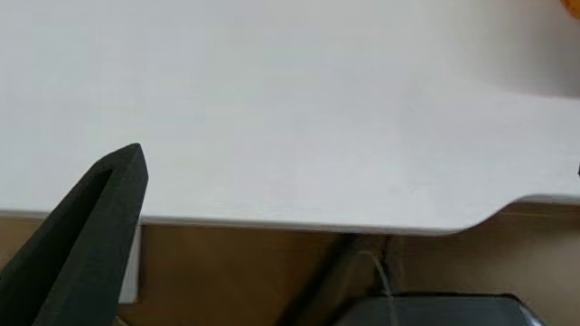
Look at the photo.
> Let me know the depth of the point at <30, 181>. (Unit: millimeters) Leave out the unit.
300
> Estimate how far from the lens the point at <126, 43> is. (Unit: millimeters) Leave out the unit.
332
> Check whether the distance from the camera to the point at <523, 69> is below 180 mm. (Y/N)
N.
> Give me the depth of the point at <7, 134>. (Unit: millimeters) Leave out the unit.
306
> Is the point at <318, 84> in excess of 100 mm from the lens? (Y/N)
Y.
